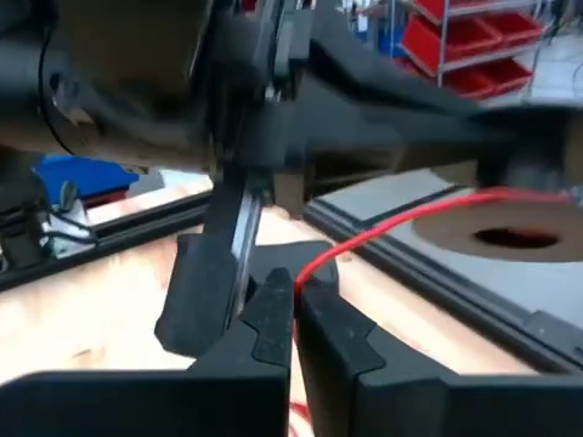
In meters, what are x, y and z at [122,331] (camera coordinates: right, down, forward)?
(-0.177, 0.119, 0.395)

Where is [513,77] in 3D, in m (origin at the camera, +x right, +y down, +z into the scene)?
(1.706, -1.097, 3.190)

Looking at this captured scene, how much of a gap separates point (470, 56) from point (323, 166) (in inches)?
123.79

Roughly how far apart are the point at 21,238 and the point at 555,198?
53.6 centimetres

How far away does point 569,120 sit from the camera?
0.126 metres

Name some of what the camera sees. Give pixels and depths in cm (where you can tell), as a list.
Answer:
- reel [522, 225]: 14.2 cm
- single red strand [323, 257]
- cord [386, 226]

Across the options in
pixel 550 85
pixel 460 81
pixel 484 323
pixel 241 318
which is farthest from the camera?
pixel 550 85

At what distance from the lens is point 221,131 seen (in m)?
0.121

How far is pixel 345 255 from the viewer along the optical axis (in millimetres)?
498

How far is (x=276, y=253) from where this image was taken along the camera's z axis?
0.441 m

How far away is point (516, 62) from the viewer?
10.622 ft

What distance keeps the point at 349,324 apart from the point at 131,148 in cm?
9.8

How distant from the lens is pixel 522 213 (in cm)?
13.6

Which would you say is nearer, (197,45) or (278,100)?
(197,45)

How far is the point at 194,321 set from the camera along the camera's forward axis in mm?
99

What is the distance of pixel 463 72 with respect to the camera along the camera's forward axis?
2.940 metres

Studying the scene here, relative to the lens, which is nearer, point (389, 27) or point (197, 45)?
point (197, 45)

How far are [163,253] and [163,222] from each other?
58mm
